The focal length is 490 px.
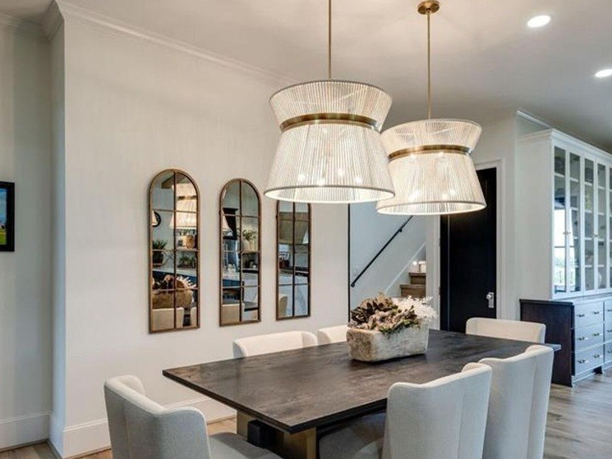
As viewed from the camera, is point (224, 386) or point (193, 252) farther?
point (193, 252)

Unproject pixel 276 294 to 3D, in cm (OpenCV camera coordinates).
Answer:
(-26, 56, 415)

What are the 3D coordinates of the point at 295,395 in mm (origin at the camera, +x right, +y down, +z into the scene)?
(-43, 659, 1893)

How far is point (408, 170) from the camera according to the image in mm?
2680

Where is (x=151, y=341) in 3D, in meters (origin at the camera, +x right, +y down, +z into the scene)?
(-1.10, 0.80, 3.42)

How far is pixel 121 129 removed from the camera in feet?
11.0

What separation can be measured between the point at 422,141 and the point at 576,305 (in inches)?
127

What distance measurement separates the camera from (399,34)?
3.50m

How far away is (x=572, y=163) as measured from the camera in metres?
5.48

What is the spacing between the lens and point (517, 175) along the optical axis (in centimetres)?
521

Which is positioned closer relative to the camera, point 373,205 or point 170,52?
point 170,52

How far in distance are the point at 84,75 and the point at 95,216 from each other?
0.90 meters

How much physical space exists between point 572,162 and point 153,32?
4.52 m

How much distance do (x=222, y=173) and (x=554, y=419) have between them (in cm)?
325

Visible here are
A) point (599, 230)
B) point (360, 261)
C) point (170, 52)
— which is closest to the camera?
point (170, 52)

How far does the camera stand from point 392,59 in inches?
155

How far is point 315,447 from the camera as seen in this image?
77.9 inches

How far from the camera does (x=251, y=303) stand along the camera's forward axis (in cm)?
398

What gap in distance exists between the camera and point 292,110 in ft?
6.88

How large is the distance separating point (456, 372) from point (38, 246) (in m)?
2.79

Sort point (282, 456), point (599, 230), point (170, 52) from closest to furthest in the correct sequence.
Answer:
1. point (282, 456)
2. point (170, 52)
3. point (599, 230)

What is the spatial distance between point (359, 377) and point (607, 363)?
4529mm

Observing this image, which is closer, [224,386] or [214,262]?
[224,386]
